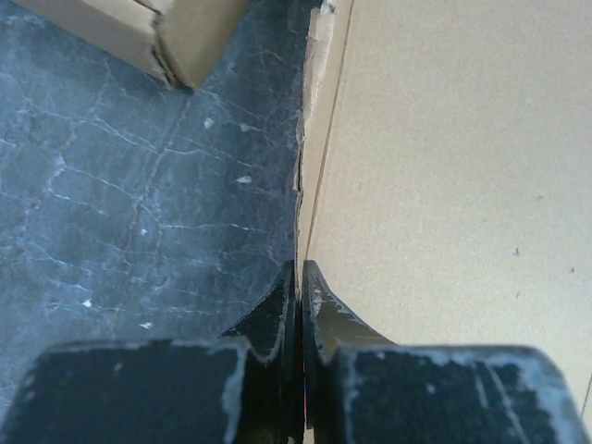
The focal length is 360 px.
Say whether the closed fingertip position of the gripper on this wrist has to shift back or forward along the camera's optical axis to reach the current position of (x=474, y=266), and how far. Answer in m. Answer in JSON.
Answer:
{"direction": "forward", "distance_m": 0.027}

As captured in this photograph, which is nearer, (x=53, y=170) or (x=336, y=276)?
(x=53, y=170)

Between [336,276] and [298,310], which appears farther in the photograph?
[336,276]

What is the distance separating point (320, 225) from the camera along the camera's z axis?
160mm

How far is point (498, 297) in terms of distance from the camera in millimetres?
181

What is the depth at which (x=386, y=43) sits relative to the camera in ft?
0.504

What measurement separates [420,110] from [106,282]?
0.151 meters

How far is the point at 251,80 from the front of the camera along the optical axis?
0.471ft

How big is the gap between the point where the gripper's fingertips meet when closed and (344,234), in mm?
28

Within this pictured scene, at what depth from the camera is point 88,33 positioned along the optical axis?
0.109 m

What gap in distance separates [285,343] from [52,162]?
0.384 ft

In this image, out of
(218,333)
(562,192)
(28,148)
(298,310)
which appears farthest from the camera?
(562,192)

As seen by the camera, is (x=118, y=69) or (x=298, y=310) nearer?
(x=298, y=310)

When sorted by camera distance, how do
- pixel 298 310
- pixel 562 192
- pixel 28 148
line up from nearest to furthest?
pixel 298 310, pixel 28 148, pixel 562 192

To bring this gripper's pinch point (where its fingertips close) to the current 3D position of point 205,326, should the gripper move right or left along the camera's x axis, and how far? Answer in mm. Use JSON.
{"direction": "left", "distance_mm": 39}

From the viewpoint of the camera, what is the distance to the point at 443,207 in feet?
0.554

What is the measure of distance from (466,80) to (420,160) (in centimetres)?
4.2

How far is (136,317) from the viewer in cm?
14.7

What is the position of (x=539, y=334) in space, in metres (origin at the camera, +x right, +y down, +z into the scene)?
(0.125, 0.060, 0.188)

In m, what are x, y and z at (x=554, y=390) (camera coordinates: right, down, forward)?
(0.022, 0.015, 0.032)

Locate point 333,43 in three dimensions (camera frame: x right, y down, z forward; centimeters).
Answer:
(1.3, -7.4, 14.9)

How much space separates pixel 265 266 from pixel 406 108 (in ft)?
0.306

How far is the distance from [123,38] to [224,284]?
97 millimetres

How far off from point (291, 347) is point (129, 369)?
0.047 meters

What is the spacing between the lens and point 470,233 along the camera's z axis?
17.3 centimetres

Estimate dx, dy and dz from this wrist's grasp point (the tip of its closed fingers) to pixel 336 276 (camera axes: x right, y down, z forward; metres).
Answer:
(0.018, 0.006, 0.015)

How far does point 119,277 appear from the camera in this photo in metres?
0.143
